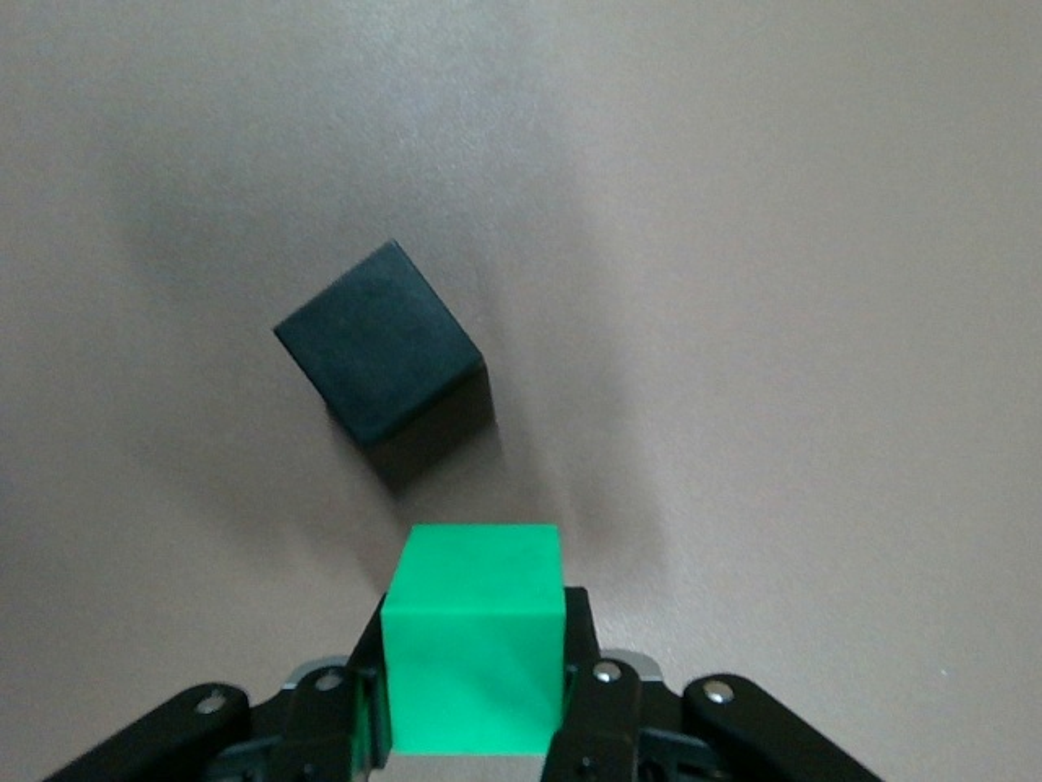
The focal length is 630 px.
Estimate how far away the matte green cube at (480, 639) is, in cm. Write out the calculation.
Physical span ≈ 3.4 cm
Edges: (385, 639), (562, 639)
Span in the image = 562 - 385 = 177 px
Depth = focal length * physical span / span in the image = 630 * 3.4 / 177 = 12.1 cm
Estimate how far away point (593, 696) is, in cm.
10.9
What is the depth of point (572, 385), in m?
0.176
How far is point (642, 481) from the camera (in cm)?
17.7
